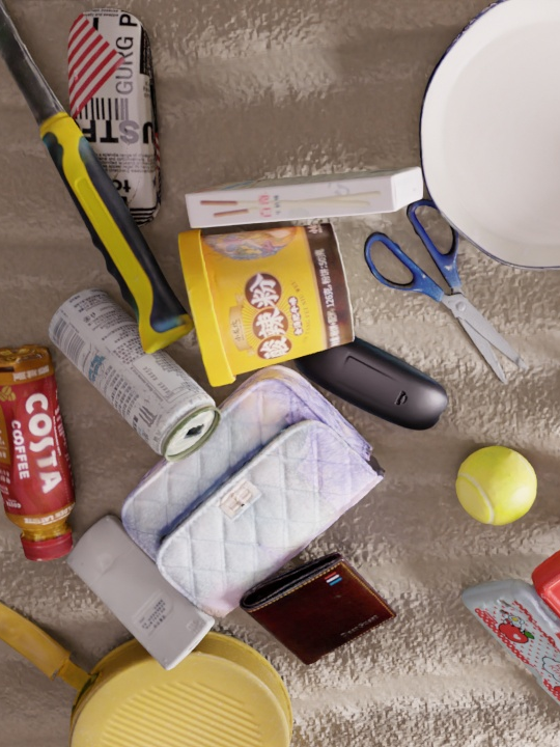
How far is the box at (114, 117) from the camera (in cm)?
72.0
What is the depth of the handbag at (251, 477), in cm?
77.9
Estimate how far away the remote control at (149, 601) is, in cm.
80.3
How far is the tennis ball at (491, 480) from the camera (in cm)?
78.1
